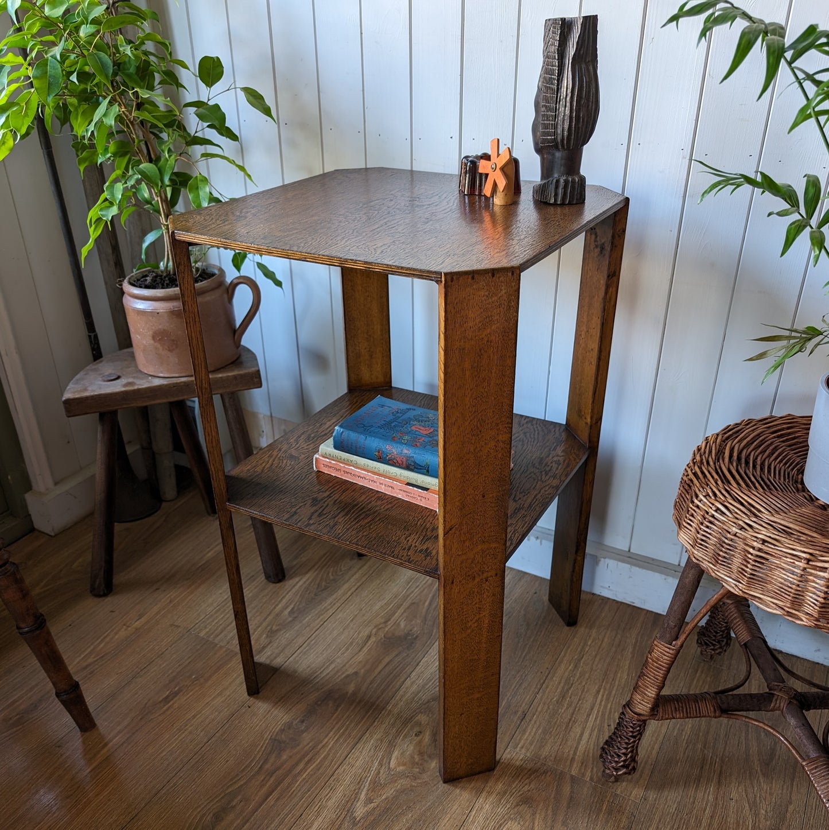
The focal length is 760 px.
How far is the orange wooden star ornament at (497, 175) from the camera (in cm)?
115.8
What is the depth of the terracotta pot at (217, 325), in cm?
153.9
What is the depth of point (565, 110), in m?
1.11
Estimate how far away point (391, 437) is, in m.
1.32
